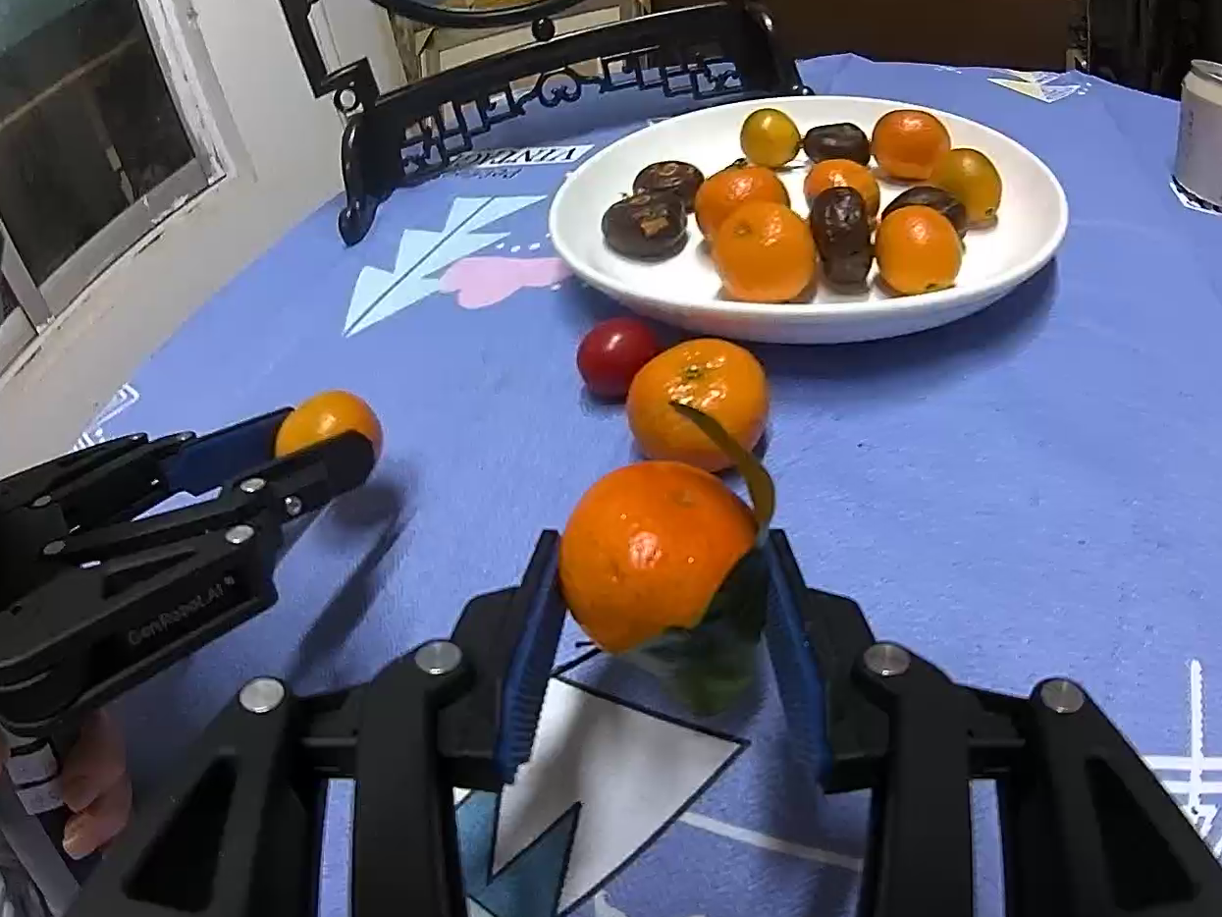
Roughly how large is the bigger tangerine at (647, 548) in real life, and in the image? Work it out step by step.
Real size ≈ 3.7 cm
Edges: (588, 634), (701, 471)
Size in the image = √((701 − 588)² + (634 − 471)²) = 198 px
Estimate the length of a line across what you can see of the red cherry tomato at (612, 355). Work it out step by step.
Real size ≈ 3.0 cm
Edges: (589, 387), (638, 321)
Size in the image = √((638 − 589)² + (387 − 321)²) = 82 px
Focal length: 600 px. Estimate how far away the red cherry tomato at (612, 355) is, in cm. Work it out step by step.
Depth = focal length × real size / size in the image = 600 × 3.0 / 82 = 22.0 cm
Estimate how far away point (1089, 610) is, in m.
0.128
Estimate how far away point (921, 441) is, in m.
0.186
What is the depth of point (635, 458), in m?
0.206
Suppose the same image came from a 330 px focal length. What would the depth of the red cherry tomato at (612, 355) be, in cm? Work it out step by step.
Depth = focal length × real size / size in the image = 330 × 3.0 / 82 = 12.1 cm
